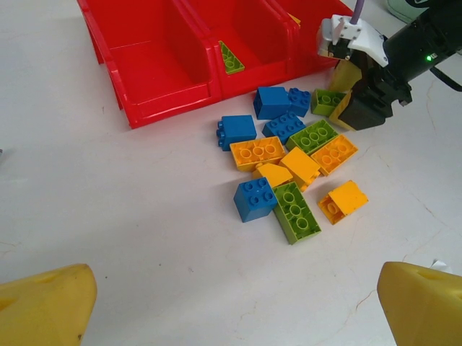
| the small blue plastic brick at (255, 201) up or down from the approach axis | down |
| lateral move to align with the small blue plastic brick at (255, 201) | 2.2 centimeters to the right |
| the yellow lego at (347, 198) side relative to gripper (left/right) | right |
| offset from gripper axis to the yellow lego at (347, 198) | 12.7 centimeters to the right, 9.2 centimeters down |
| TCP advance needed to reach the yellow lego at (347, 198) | 20.5 centimeters |
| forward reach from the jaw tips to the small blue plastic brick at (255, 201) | 17.9 centimeters |
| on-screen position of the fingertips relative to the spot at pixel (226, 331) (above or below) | above |
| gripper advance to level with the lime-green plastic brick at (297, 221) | 18.4 centimeters |
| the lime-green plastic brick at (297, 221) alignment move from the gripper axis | 6.9 centimeters to the right, 10.8 centimeters down |
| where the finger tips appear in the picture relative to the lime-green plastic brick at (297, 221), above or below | below |
